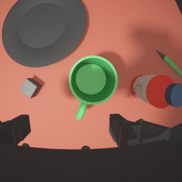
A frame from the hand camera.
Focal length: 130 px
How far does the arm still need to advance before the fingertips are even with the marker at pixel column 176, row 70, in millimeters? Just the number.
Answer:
99
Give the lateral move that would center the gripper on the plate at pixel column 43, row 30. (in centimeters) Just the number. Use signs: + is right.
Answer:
-6.5
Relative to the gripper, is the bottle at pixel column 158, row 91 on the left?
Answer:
No
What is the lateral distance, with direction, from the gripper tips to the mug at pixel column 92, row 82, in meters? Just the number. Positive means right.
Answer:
+0.035
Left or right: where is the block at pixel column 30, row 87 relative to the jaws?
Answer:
left
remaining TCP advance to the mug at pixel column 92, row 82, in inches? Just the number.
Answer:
4.4
